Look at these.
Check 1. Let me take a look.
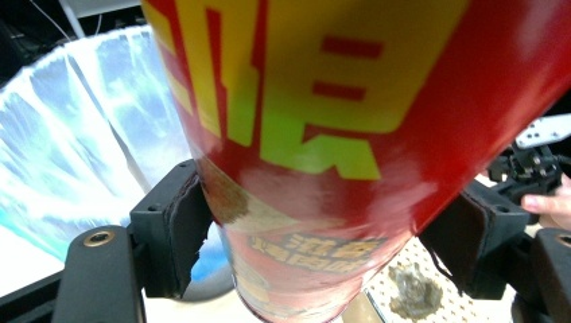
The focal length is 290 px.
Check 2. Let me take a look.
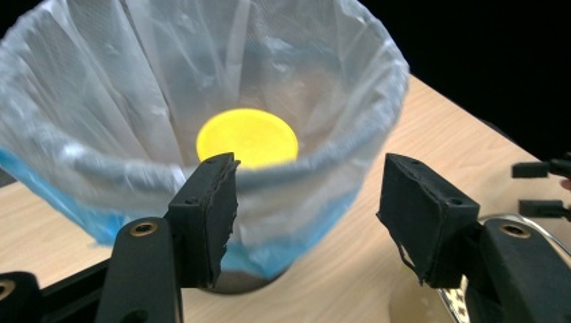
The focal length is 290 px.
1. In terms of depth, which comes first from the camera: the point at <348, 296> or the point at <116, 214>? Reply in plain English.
Closer: the point at <116, 214>
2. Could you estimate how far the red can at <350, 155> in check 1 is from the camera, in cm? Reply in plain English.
Depth: 4.3 cm.
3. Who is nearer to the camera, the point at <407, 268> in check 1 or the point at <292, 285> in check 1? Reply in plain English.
the point at <292, 285> in check 1
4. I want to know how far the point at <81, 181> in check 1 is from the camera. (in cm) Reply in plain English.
27.2 cm.
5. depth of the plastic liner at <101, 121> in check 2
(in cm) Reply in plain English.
Roughly 21.3 cm.
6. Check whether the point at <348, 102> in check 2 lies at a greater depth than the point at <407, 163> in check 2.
yep
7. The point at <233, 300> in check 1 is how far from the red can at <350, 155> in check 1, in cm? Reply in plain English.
I'd say 40.3 cm.
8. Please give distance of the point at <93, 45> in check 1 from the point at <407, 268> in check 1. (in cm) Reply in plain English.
It's about 39.8 cm.
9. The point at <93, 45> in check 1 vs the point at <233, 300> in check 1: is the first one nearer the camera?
yep
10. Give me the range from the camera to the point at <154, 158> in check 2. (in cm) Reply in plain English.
25.9 cm from the camera.
